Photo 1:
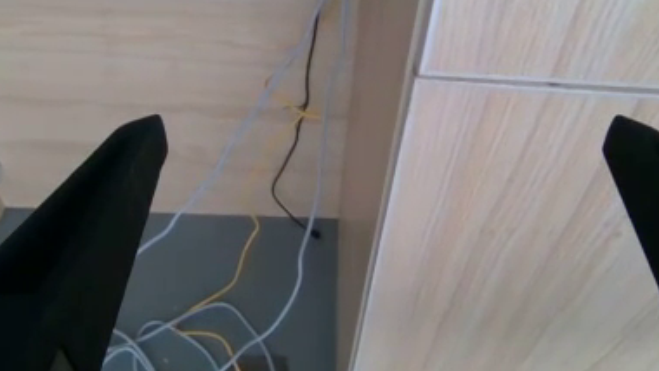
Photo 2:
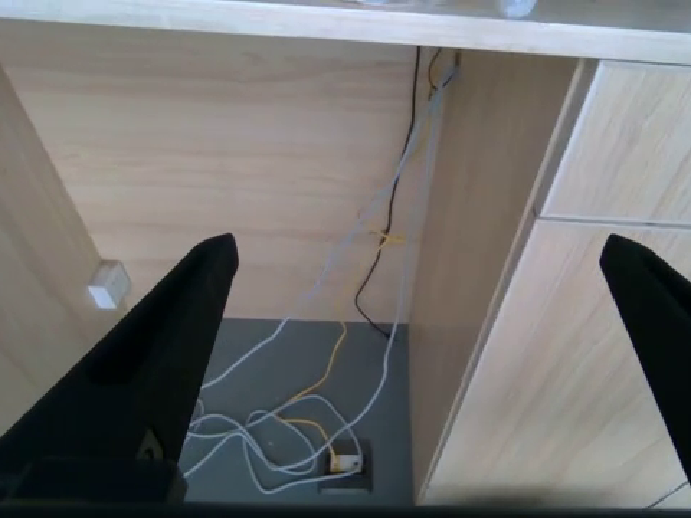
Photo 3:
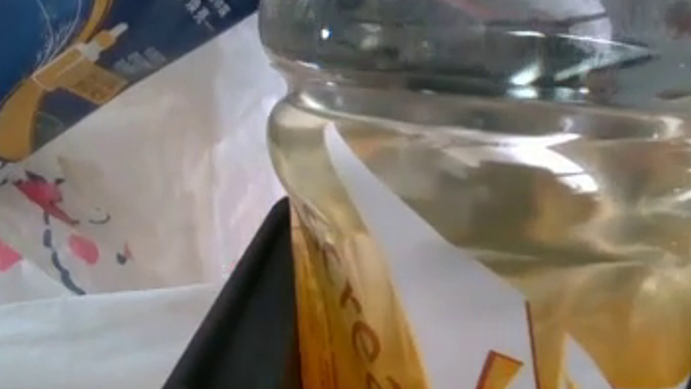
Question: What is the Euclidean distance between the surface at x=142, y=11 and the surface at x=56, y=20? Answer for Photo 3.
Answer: 1.2 inches

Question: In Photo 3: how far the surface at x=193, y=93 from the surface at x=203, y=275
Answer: 4.0 inches

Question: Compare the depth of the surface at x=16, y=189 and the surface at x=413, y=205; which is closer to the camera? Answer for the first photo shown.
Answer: the surface at x=413, y=205

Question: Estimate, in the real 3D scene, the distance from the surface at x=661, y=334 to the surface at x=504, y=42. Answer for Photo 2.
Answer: 9.4 inches

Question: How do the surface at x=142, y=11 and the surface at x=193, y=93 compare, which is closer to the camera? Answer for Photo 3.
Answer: the surface at x=142, y=11

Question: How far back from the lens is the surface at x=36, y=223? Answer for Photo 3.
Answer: 12.4 inches

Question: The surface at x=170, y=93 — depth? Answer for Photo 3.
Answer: 14.2 inches

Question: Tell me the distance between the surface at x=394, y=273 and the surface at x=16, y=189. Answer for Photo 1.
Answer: 38.1 inches

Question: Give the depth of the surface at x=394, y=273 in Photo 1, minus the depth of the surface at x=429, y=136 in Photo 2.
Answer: -11.7 inches

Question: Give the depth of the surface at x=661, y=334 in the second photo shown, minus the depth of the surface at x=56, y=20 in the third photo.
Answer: -5.8 inches

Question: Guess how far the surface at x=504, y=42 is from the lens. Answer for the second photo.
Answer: 11.3 inches

